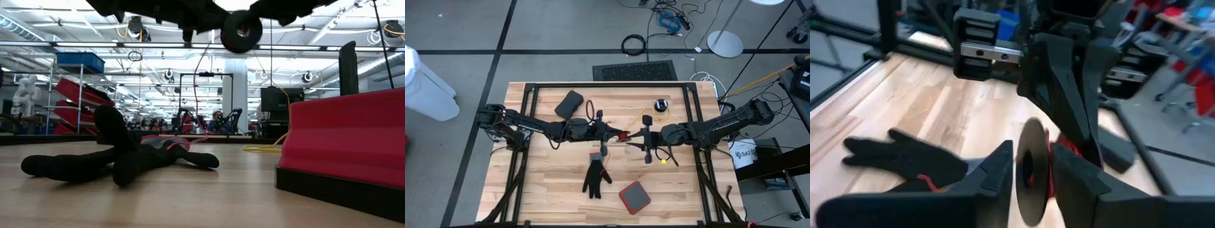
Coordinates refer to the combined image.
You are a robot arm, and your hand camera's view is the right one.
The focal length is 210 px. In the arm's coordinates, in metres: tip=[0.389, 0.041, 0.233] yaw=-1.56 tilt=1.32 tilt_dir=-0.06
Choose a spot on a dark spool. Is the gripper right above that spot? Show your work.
Dark spool: pixel (1032, 171)
Spot straight below the gripper: (1017, 185)
Offset right in the image ≈ 0.005 m
Offset up in the image ≈ 0.002 m
Image right, in the arm's axes = (cos(yaw), sin(yaw)) = (cos(-1.56), sin(-1.56)) = (0.011, -1.000)
Image up, in the arm's axes = (-sin(yaw), cos(yaw)) = (1.000, 0.011)
Move = offset right × image right + offset up × image up = 0.005 × (0.011, -1.000) + 0.002 × (1.000, 0.011) = (0.002, -0.005) m
Target = tip + move = (0.389, 0.041) + (0.002, -0.005) = (0.391, 0.036) m
Length of the move = √(0.002² + (-0.005)²) = 0.005 m
Lined up (within 0.02 m)? 0.005 < 0.02, so yes
